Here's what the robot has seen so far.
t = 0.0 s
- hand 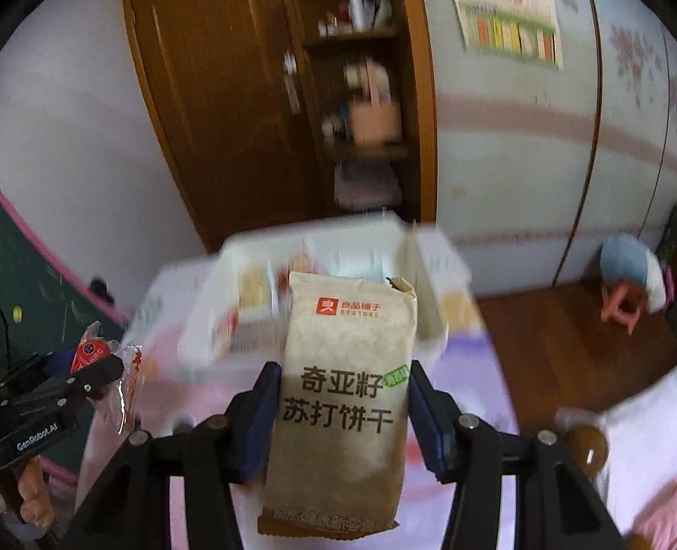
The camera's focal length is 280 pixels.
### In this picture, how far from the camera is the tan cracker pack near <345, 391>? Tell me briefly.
0.103 m, roughly.

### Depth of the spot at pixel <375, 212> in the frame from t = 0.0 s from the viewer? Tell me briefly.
Somewhere near 1.190 m.

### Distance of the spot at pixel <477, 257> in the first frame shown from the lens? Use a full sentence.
The camera is 1.068 m from the spot at pixel <477, 257> in the first frame shown.

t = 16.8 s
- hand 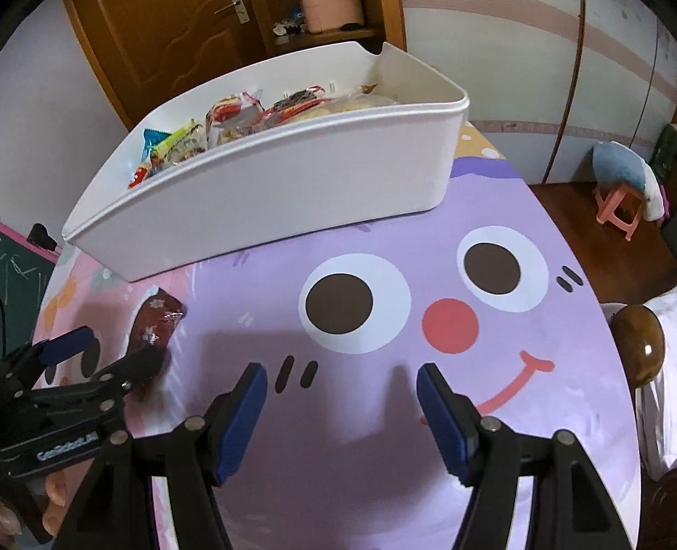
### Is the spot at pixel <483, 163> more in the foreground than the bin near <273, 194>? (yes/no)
no

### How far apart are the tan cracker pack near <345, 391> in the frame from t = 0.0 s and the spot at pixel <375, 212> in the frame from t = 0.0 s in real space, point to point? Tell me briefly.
My estimate is 1.143 m.

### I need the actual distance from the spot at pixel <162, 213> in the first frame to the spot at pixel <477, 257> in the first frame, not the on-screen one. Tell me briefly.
I'd say 1.584 m.

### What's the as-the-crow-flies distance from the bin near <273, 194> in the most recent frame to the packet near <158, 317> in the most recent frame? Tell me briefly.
approx 0.116 m

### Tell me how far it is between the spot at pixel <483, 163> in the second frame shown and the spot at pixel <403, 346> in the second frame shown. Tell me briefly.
0.186 m or so.

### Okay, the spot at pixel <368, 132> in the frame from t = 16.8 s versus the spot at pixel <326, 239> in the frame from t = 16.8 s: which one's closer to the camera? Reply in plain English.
The spot at pixel <368, 132> in the frame from t = 16.8 s, by the look of it.

